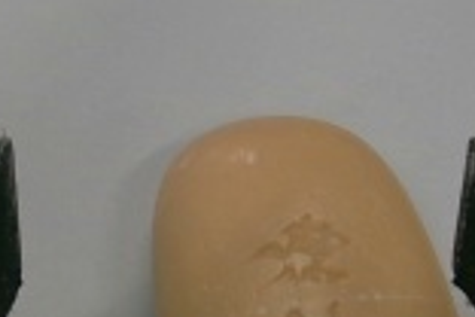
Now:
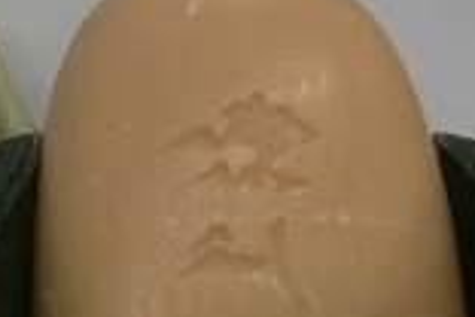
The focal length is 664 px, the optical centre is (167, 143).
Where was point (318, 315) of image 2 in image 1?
moved
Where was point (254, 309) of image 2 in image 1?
moved
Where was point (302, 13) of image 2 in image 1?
moved
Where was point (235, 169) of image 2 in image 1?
moved
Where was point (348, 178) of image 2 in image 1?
moved
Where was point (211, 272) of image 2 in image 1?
moved
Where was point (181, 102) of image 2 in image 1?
moved
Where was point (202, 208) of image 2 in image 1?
moved
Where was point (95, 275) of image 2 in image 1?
moved
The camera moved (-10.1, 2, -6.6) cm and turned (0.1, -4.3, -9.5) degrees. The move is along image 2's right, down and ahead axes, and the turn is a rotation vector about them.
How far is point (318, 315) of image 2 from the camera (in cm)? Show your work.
Match in image 1: it moved, so can't triangulate
Estimated depth ≈ 7.2 cm
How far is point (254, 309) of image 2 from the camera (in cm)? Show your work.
Match in image 1: it moved, so can't triangulate
Estimated depth ≈ 7.2 cm
